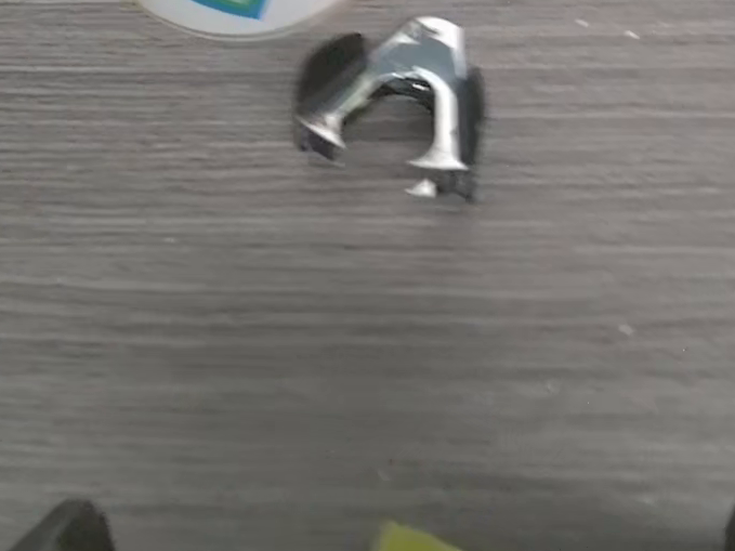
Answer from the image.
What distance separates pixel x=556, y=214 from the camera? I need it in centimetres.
18.7 cm
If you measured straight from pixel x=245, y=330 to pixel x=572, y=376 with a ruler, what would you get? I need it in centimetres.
7.9 cm
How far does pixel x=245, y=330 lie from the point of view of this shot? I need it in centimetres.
18.4 cm
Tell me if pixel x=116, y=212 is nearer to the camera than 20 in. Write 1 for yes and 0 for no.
1
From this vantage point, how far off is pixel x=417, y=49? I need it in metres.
0.190 m
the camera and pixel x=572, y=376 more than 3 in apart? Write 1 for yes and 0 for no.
1
